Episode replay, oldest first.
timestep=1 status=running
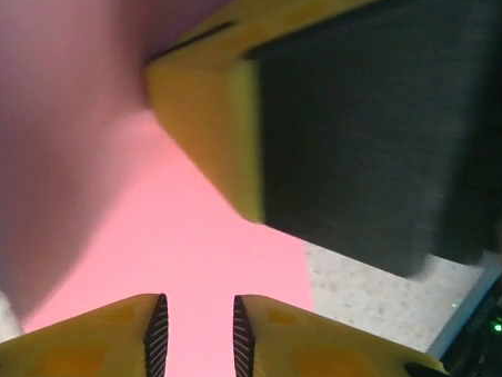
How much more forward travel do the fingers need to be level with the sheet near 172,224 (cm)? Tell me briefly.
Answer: 3.4 cm from the fingertips.
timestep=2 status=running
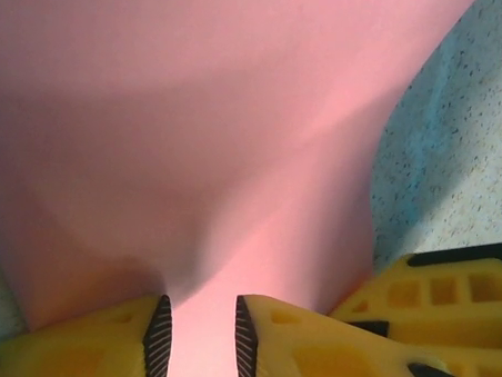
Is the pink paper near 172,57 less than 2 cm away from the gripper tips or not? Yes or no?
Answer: no
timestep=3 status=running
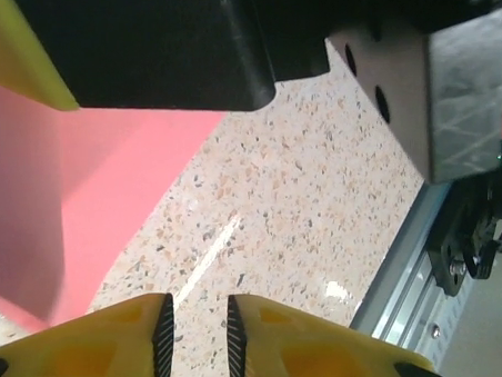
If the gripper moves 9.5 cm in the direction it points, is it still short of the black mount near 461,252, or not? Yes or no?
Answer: yes
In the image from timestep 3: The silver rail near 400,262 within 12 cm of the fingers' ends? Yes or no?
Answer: no
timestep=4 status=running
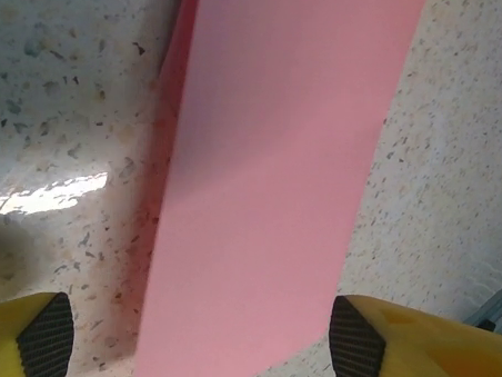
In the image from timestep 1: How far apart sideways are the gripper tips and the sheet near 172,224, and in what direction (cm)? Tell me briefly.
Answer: Around 0.8 cm to the left.
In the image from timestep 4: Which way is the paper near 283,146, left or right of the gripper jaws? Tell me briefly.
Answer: Right, I think.
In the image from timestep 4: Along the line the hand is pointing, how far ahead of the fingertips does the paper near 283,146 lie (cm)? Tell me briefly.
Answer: Around 5.1 cm to go.
